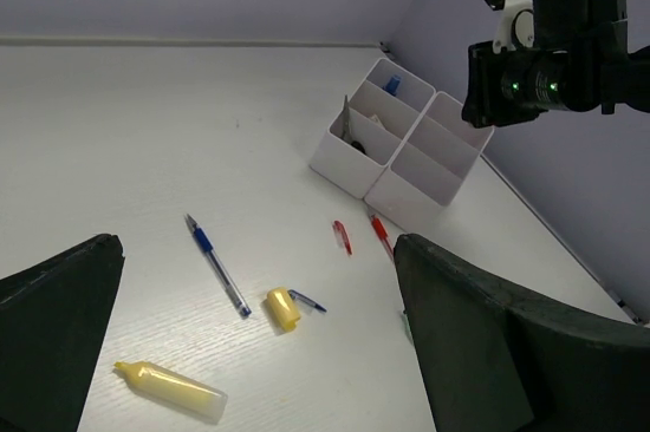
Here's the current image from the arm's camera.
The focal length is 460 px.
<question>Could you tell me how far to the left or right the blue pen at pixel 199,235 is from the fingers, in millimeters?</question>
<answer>Looks like 78 mm to the left.</answer>
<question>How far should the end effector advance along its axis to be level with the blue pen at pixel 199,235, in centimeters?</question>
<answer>Looks like 20.5 cm.</answer>
